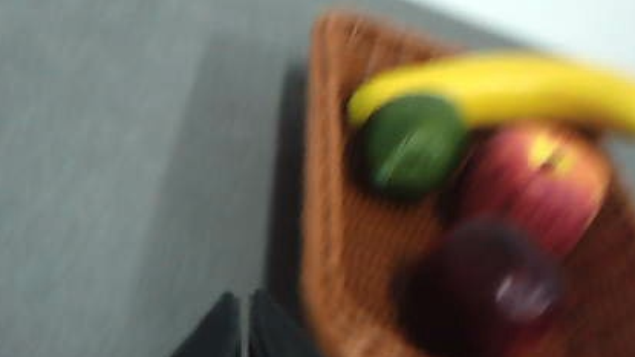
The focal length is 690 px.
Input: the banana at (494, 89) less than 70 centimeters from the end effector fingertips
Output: Yep
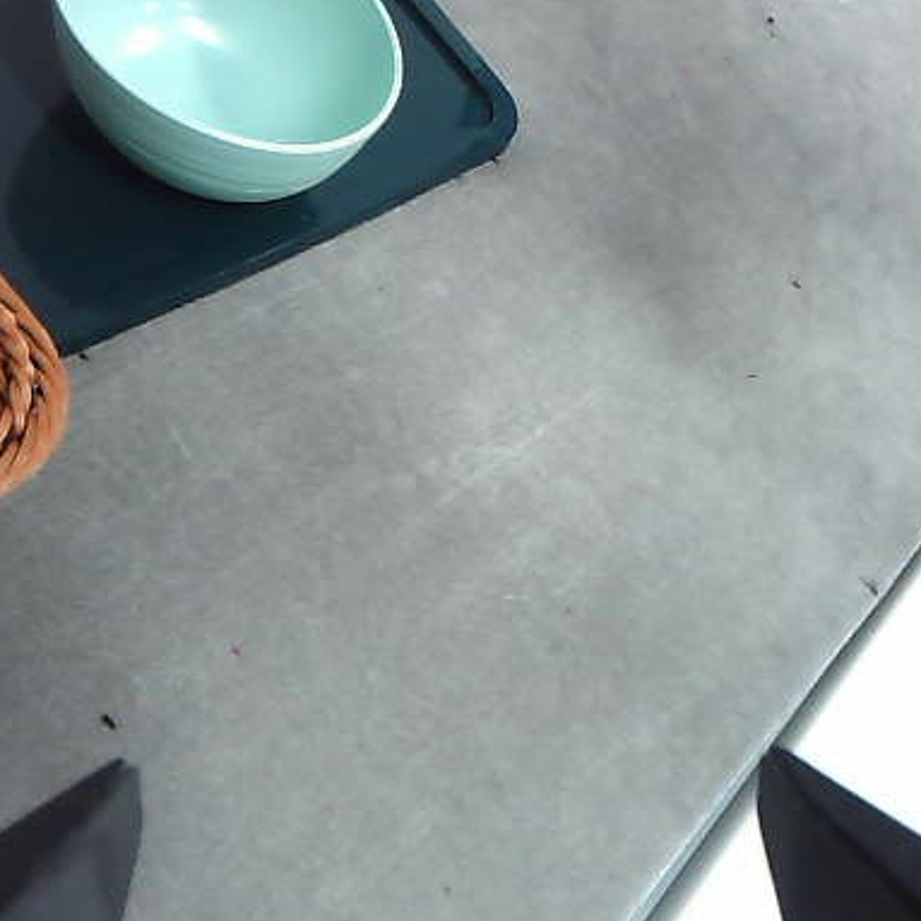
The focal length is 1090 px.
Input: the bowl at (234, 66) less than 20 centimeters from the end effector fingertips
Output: Nope
